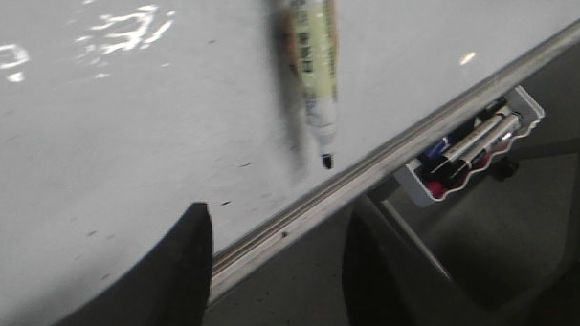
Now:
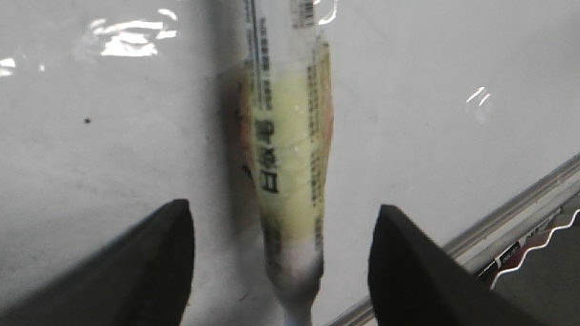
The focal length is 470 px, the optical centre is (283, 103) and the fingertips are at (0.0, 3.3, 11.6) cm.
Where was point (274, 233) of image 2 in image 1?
[310, 96]
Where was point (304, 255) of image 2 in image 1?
[328, 106]
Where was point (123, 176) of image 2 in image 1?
[228, 72]
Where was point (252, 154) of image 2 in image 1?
[296, 54]
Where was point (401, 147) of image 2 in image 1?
[380, 58]
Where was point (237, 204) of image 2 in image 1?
[286, 91]
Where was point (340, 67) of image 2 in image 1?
[340, 7]
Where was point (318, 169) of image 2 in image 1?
[333, 58]
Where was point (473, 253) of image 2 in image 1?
[434, 130]
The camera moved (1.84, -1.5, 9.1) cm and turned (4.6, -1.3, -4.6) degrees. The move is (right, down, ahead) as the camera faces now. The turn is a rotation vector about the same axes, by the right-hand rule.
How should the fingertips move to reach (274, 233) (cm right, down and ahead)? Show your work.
In image 1: (310, 96)
Lens distortion: small
Without the rotation = (310, 96) rotated by (-4.6, 1.3, 4.6) degrees = (320, 136)
Disparity in y = 136 - 233 = -97 px
Pixels from centre = 136 - 103 = 33 px
Depth = (focal length * move down - pixels from centre * move ahead) / disparity = (470 * (-1.5) - 33 * 9.1) / (-97) = (-705 - 300.3) / (-97) = -1005.3 / (-97) = 10.4 cm
Right of the camera = (x - centre x) * depth / focal length = (274 - 283) * 10.4 / 470 = -0.2 cm
Down from the camera = (y - centre y) * depth / focal length = (233 - 103) * 10.4 / 470 = 2.9 cm
From the fingertips = (right, down, depth) - fingertips = (-0.2, 2.9, 10.4) - (0.0, 3.3, 11.6) = (-0.2, -0.4, -1.2) cm
Would the fingertips close on that exact spot? yes
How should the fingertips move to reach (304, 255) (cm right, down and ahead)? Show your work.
In image 1: (328, 106)
Lens distortion: small
Without the rotation = (328, 106) rotated by (-4.6, 1.3, 4.6) degrees = (337, 148)
Disparity in y = 148 - 255 = -107 px
Pixels from centre = 148 - 103 = 45 px
Depth = (focal length * move down - pixels from centre * move ahead) / disparity = (470 * (-1.5) - 45 * 9.1) / (-107) = (-705 - 409.5) / (-107) = -1114.5 / (-107) = 10.4 cm
Right of the camera = (x - centre x) * depth / focal length = (304 - 283) * 10.4 / 470 = 0.5 cm
Down from the camera = (y - centre y) * depth / focal length = (255 - 103) * 10.4 / 470 = 3.4 cm
From the fingertips = (right, down, depth) - fingertips = (0.5, 3.4, 10.4) - (0.0, 3.3, 11.6) = (0.5, 0.1, -1.2) cm
Would the fingertips close on that exact spot? yes
